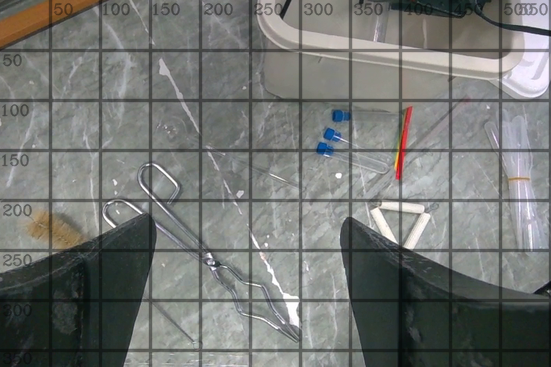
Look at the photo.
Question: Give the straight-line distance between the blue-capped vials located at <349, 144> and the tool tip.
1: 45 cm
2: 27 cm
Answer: 2

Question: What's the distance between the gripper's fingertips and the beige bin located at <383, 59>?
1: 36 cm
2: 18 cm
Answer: 2

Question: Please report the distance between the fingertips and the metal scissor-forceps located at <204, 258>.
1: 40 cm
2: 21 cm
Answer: 2

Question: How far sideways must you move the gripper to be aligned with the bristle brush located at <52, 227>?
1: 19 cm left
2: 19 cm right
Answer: 1

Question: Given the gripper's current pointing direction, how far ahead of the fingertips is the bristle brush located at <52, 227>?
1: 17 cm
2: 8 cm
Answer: 2

